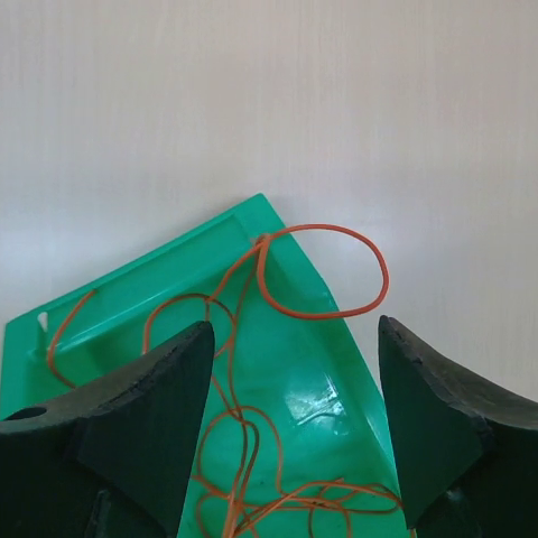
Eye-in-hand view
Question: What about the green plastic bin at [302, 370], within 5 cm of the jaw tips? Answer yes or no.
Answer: no

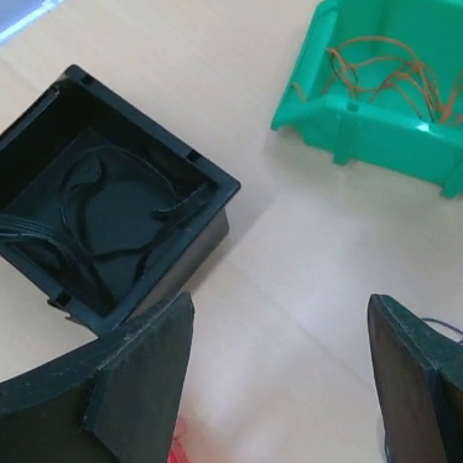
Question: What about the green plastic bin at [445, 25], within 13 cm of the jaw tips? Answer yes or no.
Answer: no

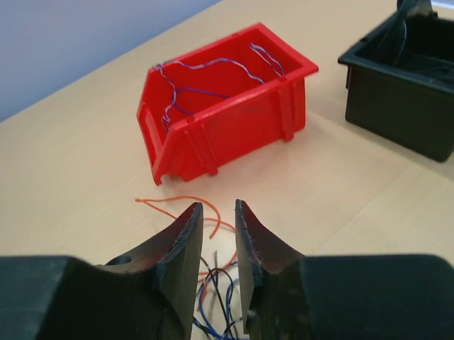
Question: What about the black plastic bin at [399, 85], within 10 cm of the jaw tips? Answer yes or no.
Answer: no

